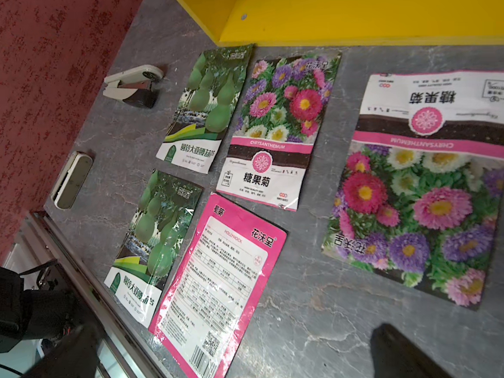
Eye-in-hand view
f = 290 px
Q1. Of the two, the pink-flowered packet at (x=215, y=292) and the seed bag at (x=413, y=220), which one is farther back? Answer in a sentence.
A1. Of the pink-flowered packet at (x=215, y=292) and the seed bag at (x=413, y=220), the one with the larger depth is the pink-flowered packet.

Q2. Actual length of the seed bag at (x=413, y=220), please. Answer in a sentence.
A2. From one end to the other, the seed bag at (x=413, y=220) is roughly 0.170 meters.

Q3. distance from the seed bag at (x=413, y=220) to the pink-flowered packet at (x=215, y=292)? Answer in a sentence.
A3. Measured in 3D, the distance from the seed bag at (x=413, y=220) to the pink-flowered packet at (x=215, y=292) is 0.203 meters.

